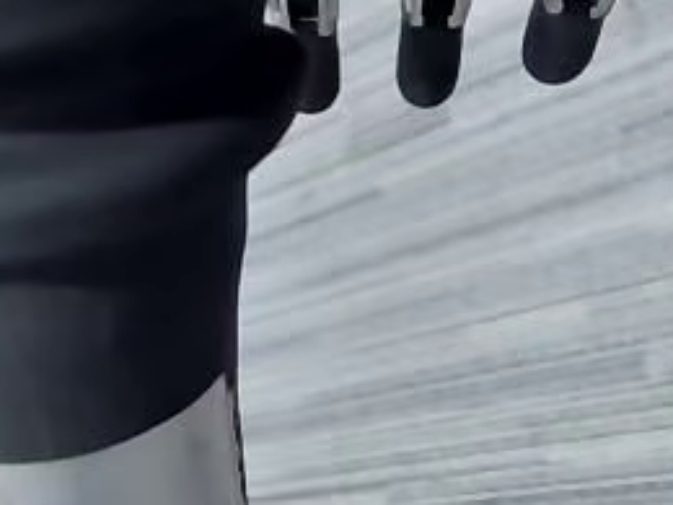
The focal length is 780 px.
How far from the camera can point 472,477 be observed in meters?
0.674

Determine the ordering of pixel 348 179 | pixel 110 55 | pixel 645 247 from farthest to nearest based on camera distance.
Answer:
pixel 348 179
pixel 645 247
pixel 110 55

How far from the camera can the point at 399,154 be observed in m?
0.799

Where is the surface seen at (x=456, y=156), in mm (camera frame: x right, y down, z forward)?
(116, -93, 759)

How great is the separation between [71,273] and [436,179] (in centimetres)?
72.3

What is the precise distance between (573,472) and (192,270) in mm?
625

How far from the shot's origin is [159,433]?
2.48 inches

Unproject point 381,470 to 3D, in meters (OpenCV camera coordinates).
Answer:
(0.042, 0.200, 0.725)

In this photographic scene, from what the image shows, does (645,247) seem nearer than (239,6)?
No

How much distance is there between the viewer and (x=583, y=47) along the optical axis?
0.575ft

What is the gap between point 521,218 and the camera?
703mm

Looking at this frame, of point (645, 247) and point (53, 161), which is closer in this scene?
point (53, 161)

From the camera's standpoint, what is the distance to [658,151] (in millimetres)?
648

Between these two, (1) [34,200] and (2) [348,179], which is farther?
(2) [348,179]

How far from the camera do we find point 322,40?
0.161 metres

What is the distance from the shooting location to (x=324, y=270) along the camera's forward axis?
2.691ft

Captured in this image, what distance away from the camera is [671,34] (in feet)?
2.181

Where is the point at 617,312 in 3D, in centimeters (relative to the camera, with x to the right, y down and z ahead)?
(22.5, 4.7, 63.6)

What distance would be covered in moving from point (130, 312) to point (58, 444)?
0.040 feet

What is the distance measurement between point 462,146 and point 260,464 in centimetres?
38.2

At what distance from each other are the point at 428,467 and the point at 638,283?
0.239 m

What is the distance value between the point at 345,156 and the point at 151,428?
790mm

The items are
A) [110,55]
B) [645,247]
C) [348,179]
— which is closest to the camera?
[110,55]
